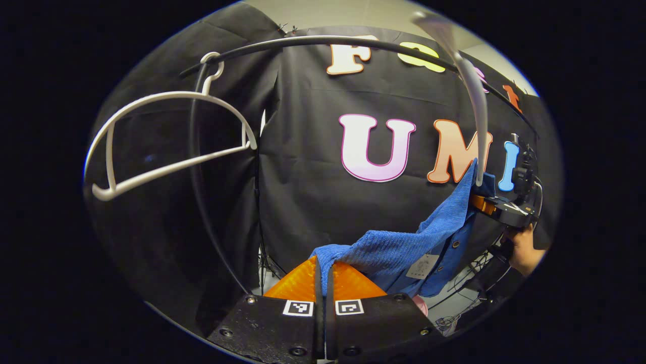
What's the range from the camera to the black cloth wall at pixel column 303, row 202? Measure in millimeters. 728 millimetres
What's the range from the camera to the point at column 265, row 124? Measure in millimeters. 636 millimetres
What's the range from the camera to the point at column 224, row 79? Measure in millimeters. 347 millimetres
What's the range from the camera to the point at column 361, row 75? Measure in millimeters. 570 millimetres
